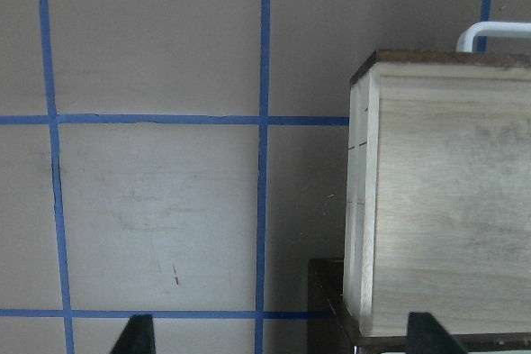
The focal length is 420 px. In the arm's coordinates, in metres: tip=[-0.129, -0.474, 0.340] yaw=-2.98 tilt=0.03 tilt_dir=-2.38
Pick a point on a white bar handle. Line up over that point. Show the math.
White bar handle: pixel (498, 29)
Going straight down, the gripper lands at: (259, 193)
Gap right in the image ≈ 0.190 m
Gap up in the image ≈ 0.149 m
Image right, in the arm's axes = (cos(yaw), sin(yaw)) = (cos(-2.98), sin(-2.98)) = (-0.987, -0.161)
Image up, in the arm's axes = (-sin(yaw), cos(yaw)) = (0.161, -0.987)
Move = gap right * image right + gap up * image up = 0.190 * (-0.987, -0.161) + 0.149 * (0.161, -0.987) = (-0.164, -0.178) m
New position = tip + move = (-0.129, -0.474) + (-0.164, -0.178) = (-0.293, -0.652) m
Distance to move = sqrt((-0.164)^2 + (-0.178)^2) = 0.242 m
Lined up before the move (within 0.02 m)? 0.242 >= 0.02, so no
